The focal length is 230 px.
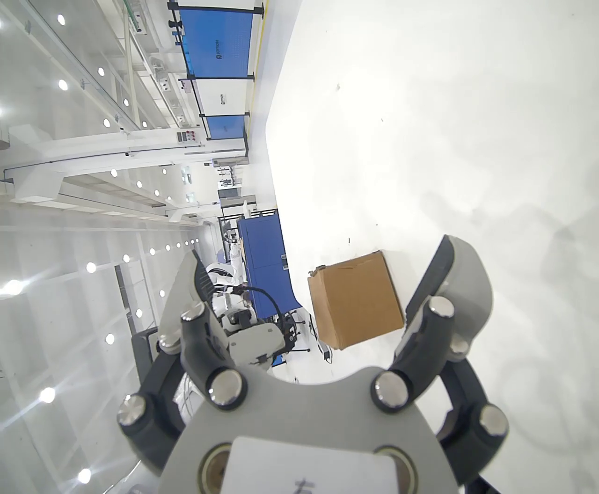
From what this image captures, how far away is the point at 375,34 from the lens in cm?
21.6

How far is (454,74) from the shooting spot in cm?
15.4

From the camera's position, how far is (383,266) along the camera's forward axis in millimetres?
253

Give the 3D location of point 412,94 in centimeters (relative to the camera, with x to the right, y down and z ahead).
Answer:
(9.1, -12.5, 19.0)

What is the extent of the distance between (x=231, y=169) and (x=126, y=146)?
2.584 metres

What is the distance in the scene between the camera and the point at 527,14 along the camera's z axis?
10.5 centimetres

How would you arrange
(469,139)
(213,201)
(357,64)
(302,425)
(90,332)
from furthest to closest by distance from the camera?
(213,201) → (90,332) → (357,64) → (469,139) → (302,425)

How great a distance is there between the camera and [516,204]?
13.4 centimetres

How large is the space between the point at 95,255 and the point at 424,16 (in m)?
5.504

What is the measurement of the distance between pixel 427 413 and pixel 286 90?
605mm

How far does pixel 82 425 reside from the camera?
2799 mm

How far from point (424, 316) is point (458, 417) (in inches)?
1.21

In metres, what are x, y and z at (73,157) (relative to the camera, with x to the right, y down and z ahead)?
(-3.887, -1.354, 3.382)

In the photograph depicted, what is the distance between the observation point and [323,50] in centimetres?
31.3

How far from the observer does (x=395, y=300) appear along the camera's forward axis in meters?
0.250

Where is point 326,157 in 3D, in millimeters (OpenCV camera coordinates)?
(33, -131, 363)

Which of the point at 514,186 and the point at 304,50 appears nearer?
the point at 514,186

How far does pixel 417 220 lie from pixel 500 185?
74 mm

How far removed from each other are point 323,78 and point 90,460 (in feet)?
17.165

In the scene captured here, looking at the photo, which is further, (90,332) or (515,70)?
(90,332)

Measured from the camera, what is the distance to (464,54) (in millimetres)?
144

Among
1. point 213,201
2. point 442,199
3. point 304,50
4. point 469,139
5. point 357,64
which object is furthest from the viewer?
point 213,201

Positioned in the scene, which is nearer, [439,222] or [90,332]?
[439,222]
